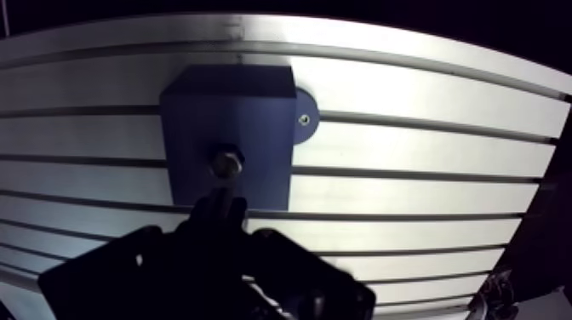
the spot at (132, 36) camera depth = 20.8 centimetres
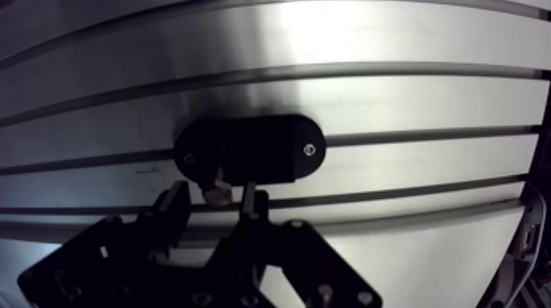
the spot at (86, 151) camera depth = 22.0 centimetres
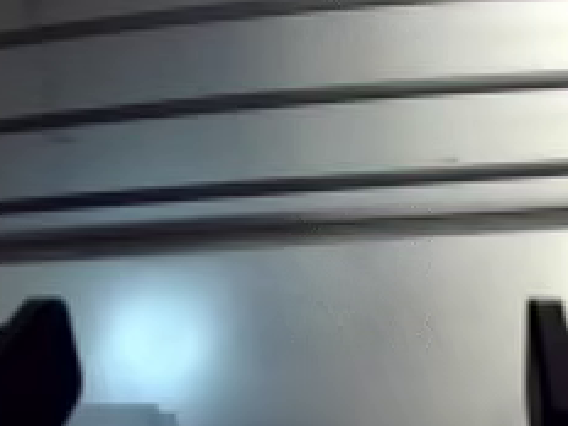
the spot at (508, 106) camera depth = 48.2 centimetres
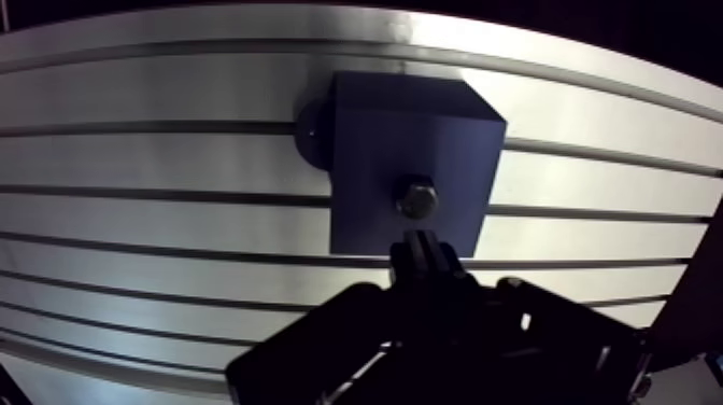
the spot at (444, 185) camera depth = 18.2 centimetres
